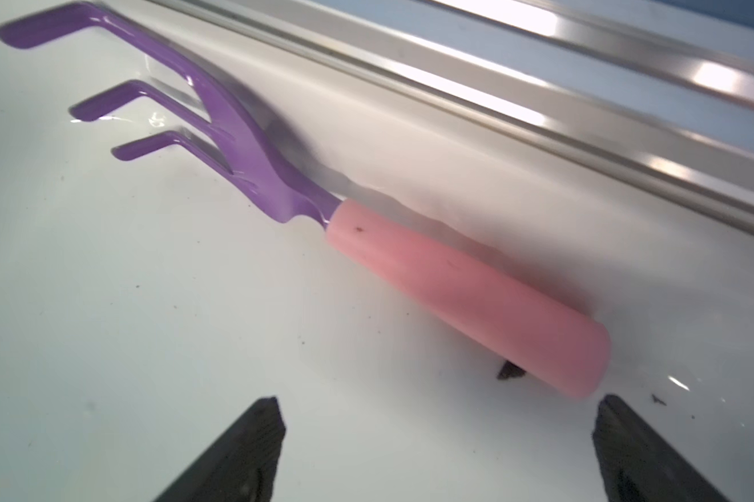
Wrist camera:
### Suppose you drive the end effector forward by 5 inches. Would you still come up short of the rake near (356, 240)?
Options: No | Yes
No

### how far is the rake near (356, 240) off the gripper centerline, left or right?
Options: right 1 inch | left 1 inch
left 1 inch

